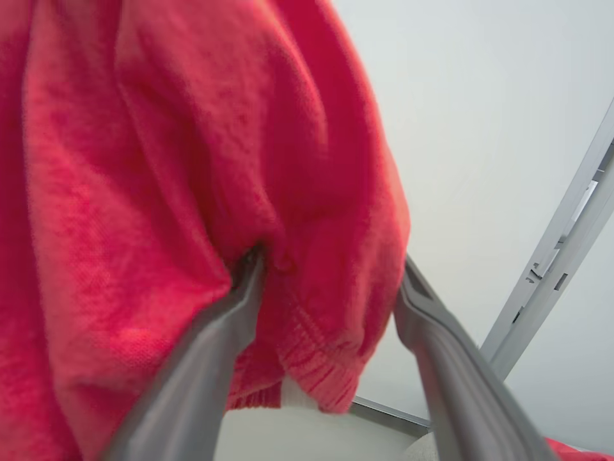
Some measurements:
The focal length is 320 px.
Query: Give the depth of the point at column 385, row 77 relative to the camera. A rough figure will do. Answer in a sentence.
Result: In this image, the depth of the point at column 385, row 77 is roughly 20 inches.
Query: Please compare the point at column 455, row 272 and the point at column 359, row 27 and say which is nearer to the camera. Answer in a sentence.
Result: Of the point at column 455, row 272 and the point at column 359, row 27, the one in front from the camera's view is the point at column 359, row 27.
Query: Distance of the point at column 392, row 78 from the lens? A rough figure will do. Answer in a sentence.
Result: The point at column 392, row 78 lies at roughly 20 inches from the camera.
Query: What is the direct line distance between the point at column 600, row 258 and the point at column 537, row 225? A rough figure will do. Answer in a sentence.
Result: distance from the point at column 600, row 258 to the point at column 537, row 225 is roughly 5 inches
